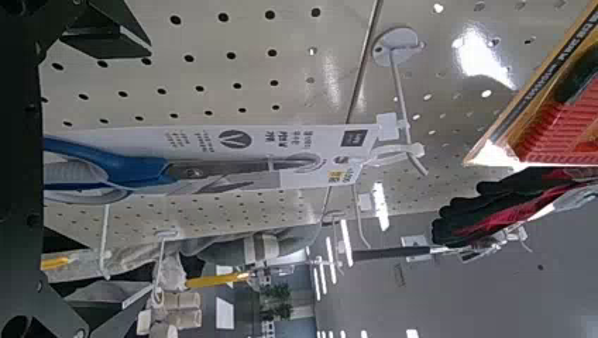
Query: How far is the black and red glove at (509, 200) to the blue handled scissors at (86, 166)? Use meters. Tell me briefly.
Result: Looks like 0.378 m.
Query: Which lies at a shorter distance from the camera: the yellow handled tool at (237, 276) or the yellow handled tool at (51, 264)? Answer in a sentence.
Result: That's the yellow handled tool at (51, 264).
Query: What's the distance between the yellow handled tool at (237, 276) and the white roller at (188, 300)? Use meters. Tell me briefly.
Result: Somewhere around 1.163 m.
